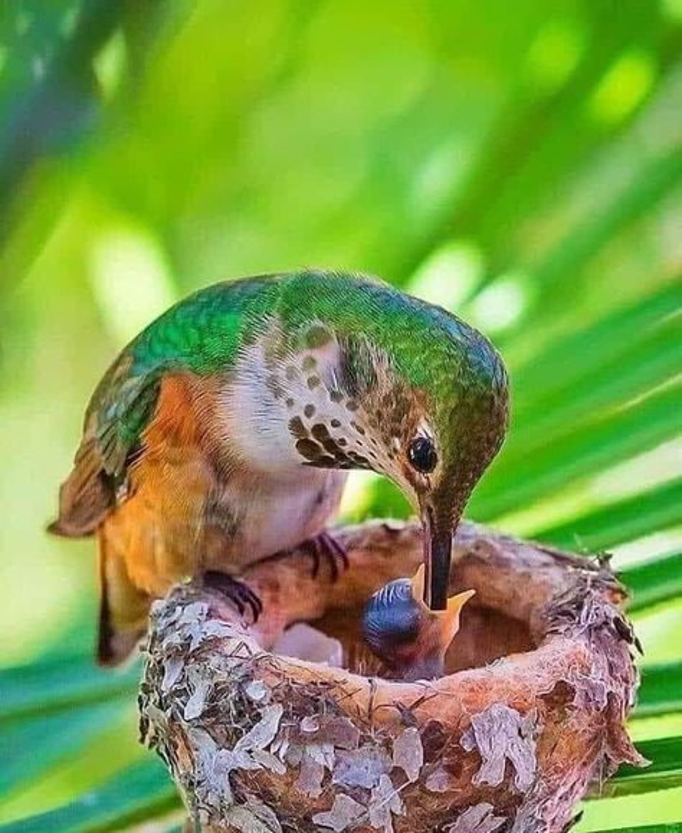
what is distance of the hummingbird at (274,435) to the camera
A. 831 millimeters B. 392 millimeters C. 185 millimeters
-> C
